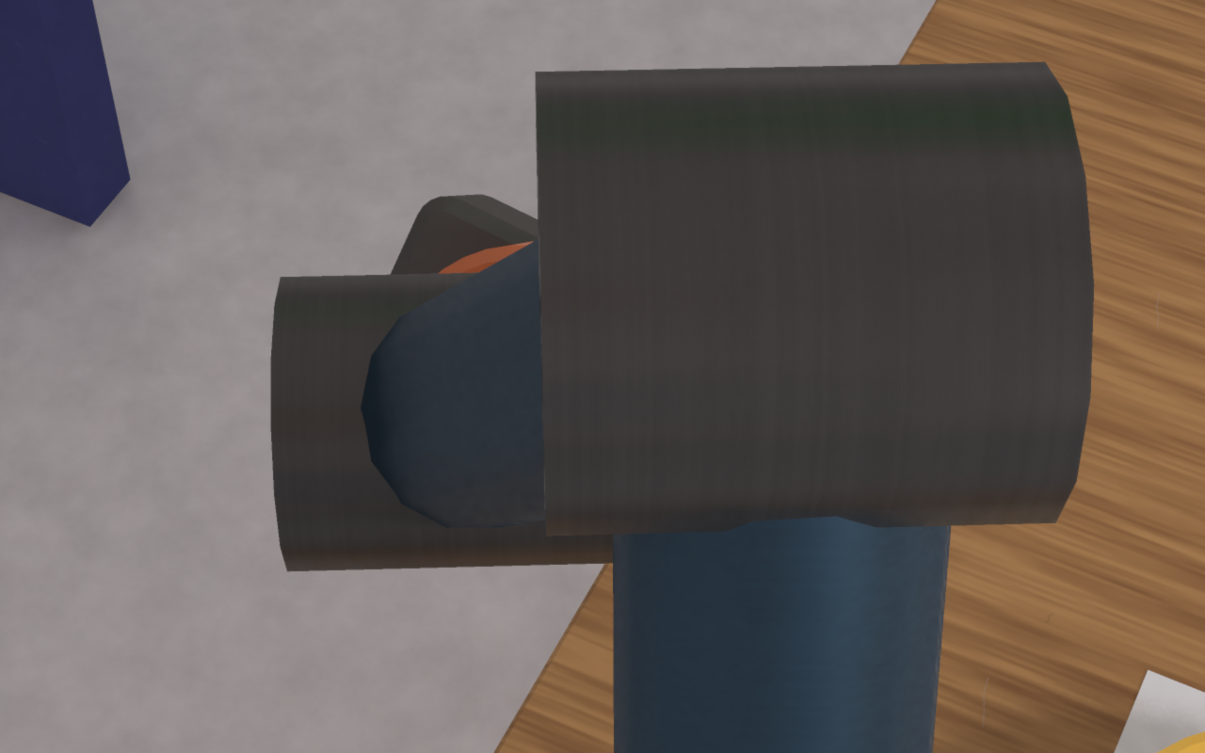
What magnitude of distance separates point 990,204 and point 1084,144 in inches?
26.79

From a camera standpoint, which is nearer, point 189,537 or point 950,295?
point 950,295

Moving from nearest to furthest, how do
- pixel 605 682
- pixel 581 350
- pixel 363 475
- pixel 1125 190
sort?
1. pixel 581 350
2. pixel 363 475
3. pixel 605 682
4. pixel 1125 190

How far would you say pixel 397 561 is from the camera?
0.446 metres

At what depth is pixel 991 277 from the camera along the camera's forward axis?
0.867ft

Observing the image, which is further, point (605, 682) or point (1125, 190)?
point (1125, 190)

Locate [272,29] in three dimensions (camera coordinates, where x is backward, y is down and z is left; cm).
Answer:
(-233.3, -34.3, 32.6)

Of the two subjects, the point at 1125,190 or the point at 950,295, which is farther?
the point at 1125,190

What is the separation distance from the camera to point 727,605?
291mm

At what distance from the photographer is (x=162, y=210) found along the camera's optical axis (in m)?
2.178

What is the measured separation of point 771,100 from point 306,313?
0.586 feet

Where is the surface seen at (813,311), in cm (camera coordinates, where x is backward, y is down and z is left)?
(-26.4, -0.7, -2.4)

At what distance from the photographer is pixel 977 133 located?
0.271 metres

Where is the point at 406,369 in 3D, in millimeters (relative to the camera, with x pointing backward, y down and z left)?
(-397, -1, 33)

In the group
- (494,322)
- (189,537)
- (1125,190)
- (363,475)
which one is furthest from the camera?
(189,537)

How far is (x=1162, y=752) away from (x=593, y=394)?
0.489 metres

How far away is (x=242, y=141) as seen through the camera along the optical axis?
7.332 feet

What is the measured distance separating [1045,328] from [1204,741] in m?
0.481

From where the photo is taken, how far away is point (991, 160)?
269mm

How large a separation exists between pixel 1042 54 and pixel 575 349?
730 millimetres

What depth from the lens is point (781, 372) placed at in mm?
265

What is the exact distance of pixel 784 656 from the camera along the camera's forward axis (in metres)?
0.293

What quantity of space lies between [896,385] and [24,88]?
1.874 meters
